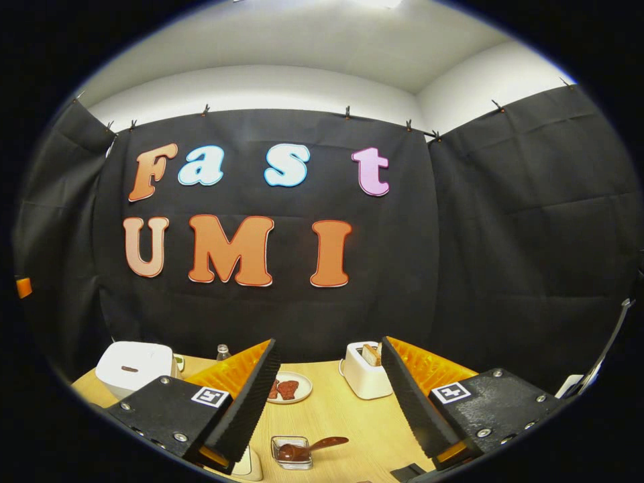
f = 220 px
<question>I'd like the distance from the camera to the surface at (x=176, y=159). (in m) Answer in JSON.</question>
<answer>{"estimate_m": 0.797}</answer>
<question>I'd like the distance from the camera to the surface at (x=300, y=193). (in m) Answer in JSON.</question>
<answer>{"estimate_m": 0.890}</answer>
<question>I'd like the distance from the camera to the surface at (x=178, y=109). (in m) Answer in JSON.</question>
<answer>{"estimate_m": 0.811}</answer>
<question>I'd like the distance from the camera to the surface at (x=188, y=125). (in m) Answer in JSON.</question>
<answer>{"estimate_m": 0.817}</answer>
